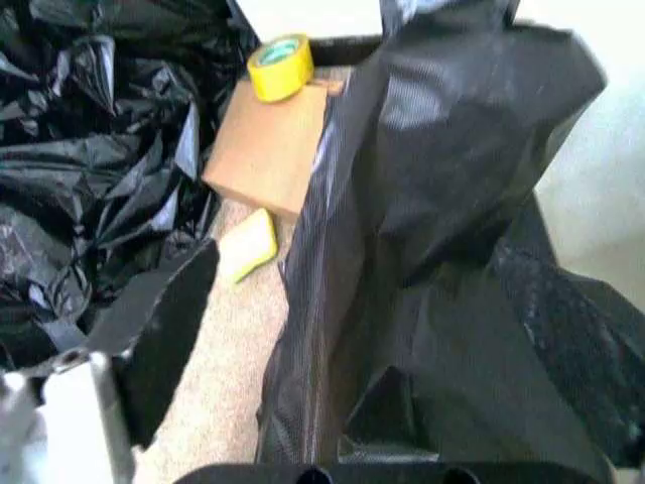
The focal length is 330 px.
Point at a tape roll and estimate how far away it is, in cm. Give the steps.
Position in the image: (280, 66)
Opposite edges: (251, 77), (312, 59)
Size in pixels = sqrt((312 - 251)**2 + (77 - 59)**2) = 64 px
Real size ~ 11.6 cm
Depth = focal length * real size / size in pixels = 330 * 11.6 / 64 = 59.8 cm
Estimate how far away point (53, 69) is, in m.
0.557
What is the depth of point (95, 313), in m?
0.687
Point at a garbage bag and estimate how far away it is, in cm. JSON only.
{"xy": [115, 88], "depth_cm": 59.4}
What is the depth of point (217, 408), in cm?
54.9
